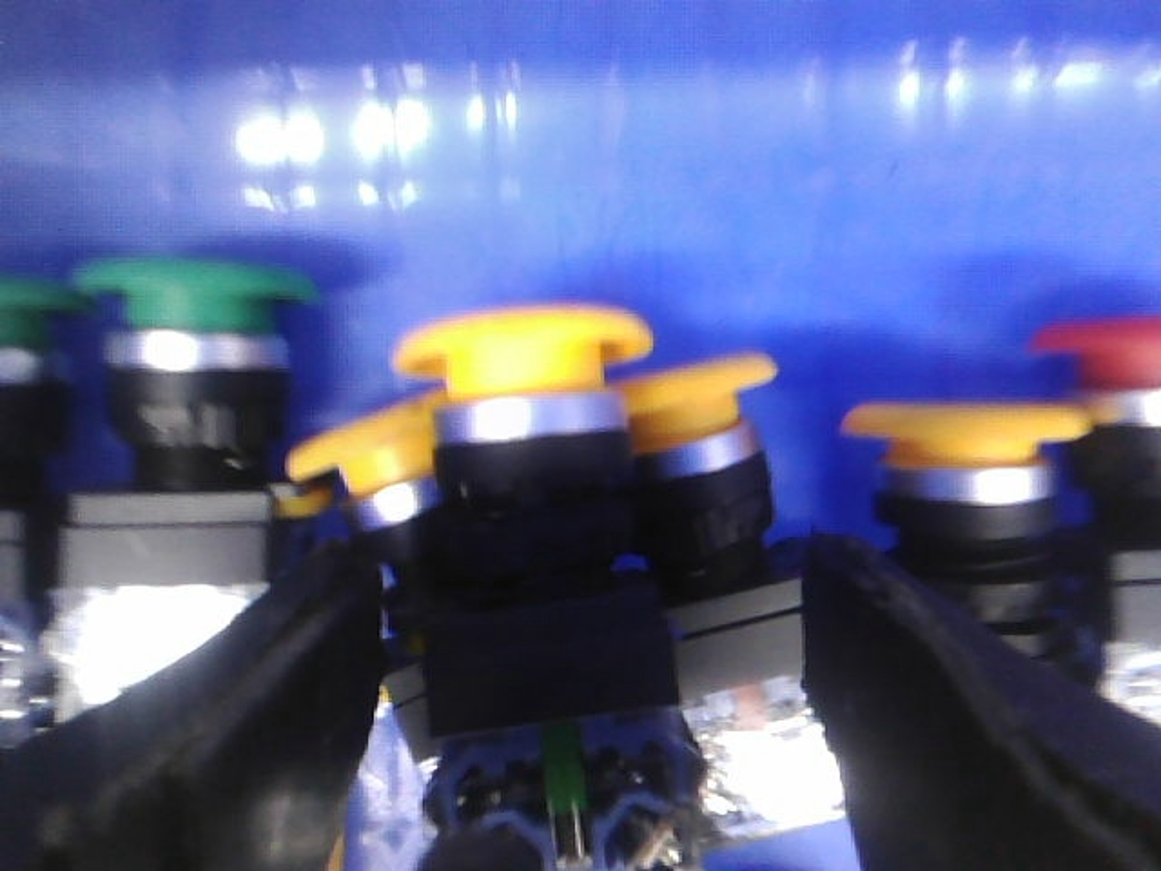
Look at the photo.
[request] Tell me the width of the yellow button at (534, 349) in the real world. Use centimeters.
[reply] Around 1.1 centimeters, I'd say.
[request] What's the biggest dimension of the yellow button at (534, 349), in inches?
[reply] My estimate is 1.4 inches.
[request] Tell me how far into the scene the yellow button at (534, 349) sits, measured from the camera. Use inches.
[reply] The camera is 4.6 inches from the yellow button at (534, 349).
